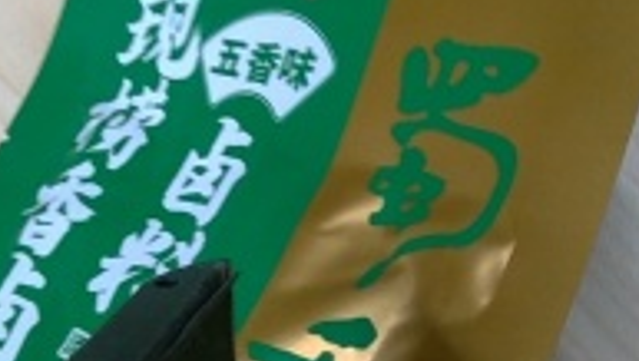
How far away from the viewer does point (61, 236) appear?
172 millimetres

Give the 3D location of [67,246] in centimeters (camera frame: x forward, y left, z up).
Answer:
(17.0, 5.7, -1.5)

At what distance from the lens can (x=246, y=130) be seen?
0.527 ft

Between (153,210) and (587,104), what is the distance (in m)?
0.10

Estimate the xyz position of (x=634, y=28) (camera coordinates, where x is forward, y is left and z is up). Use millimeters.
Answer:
(115, -51, 25)

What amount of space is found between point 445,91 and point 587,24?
0.03 meters

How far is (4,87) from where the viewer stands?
0.689 feet

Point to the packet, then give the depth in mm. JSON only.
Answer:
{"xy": [362, 187], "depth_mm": 136}

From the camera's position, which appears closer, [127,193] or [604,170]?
[604,170]

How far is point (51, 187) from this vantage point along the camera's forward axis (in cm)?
18.3

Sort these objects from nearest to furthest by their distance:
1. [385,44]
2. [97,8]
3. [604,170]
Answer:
[604,170], [385,44], [97,8]

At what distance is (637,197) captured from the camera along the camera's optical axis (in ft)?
0.50

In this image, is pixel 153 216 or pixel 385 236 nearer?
pixel 385 236

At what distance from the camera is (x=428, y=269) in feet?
0.40

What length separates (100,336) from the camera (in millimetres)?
79

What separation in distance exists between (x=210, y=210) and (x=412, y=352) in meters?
0.06

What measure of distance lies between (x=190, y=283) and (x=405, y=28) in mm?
75

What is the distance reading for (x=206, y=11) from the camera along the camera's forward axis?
0.596 ft
